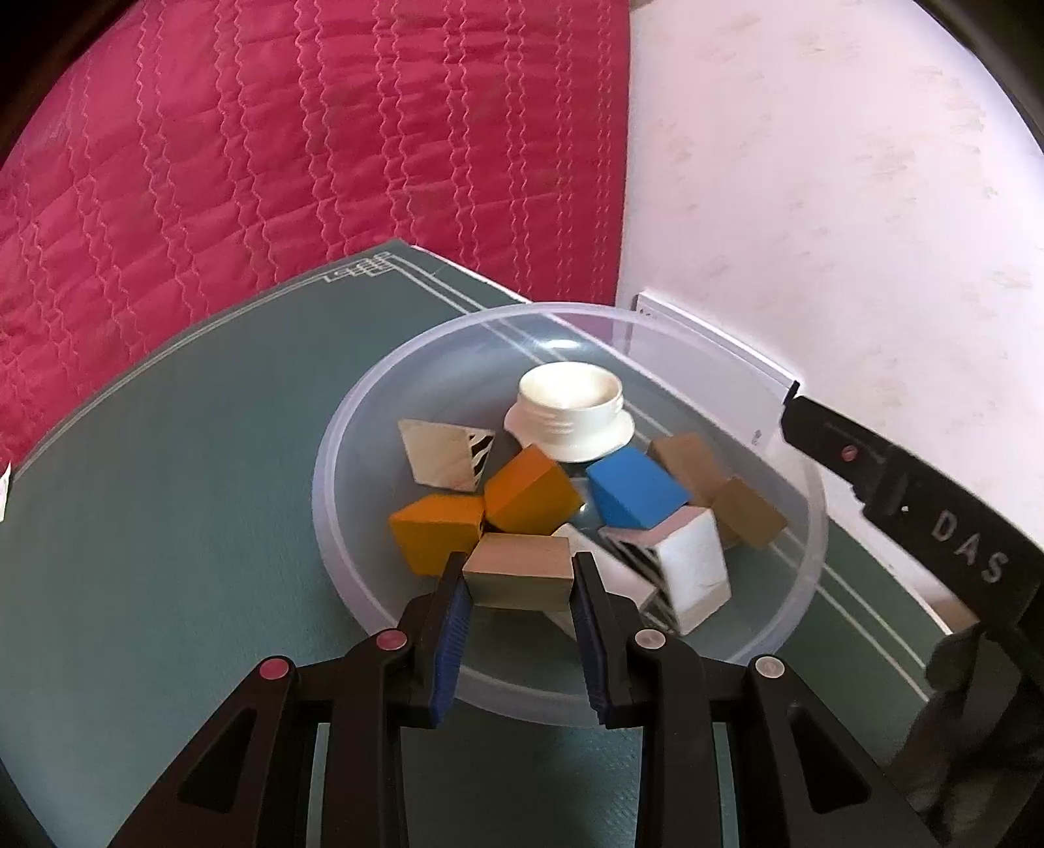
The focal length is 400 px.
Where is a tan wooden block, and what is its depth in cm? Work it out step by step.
Pixel: (509, 572)
Endpoints: (464, 569), (573, 575)
Span in the image = √((573 - 464)² + (575 - 569)²) = 109 px
True span ≈ 3.0 cm
Depth = focal length × true span / span in the image = 400 × 3.0 / 109 = 11.0 cm
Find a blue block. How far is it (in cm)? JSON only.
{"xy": [632, 490], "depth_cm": 15.7}
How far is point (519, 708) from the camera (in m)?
0.093
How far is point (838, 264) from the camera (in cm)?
44.0
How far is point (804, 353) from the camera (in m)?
0.578
